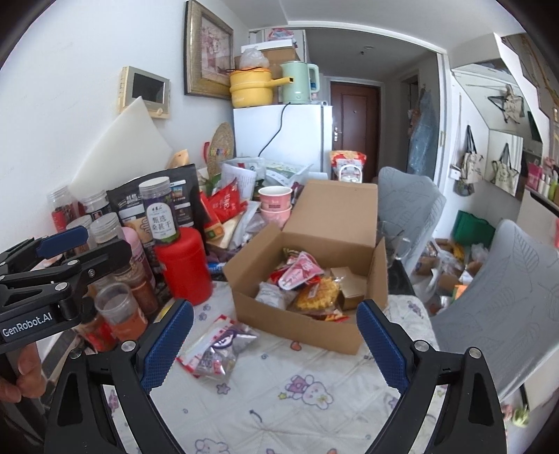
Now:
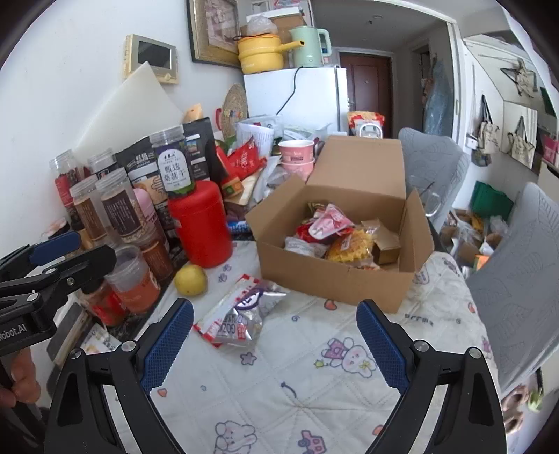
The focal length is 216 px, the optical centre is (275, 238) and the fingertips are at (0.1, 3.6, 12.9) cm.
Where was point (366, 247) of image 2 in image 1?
[331, 296]
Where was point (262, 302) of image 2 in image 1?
[236, 342]
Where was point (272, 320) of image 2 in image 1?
[244, 357]
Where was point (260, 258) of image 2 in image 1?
[235, 303]
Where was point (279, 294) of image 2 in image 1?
[250, 336]
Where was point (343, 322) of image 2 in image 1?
[306, 361]
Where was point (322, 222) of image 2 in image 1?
[292, 273]
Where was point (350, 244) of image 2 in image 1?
[316, 293]
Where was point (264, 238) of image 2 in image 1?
[239, 286]
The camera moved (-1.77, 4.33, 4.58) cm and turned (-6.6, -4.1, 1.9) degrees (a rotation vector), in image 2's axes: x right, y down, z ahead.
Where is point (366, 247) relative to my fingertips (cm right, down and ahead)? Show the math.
Same point in image 1: (331, 296)
Lens distortion: too large to triangulate
Depth ≈ 33.0 cm
Right of the camera ≈ 14.9 cm
Down from the camera ≈ 1.5 cm
From the fingertips = (right, down, depth) − fingertips = (14.9, 1.5, 33.0) − (0.1, 3.6, 12.9) = (14.8, -2.1, 20.1) cm
If I closed now, would that point be between the fingertips? no
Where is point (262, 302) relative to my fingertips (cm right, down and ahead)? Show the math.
Same point in image 1: (236, 342)
Lens distortion: too large to triangulate
Depth ≈ 29.1 cm
Right of the camera ≈ -1.7 cm
Down from the camera ≈ 8.9 cm
From the fingertips = (right, down, depth) − fingertips = (-1.7, 8.9, 29.1) − (0.1, 3.6, 12.9) = (-1.8, 5.3, 16.2) cm
If I closed now, would that point be between the fingertips? no
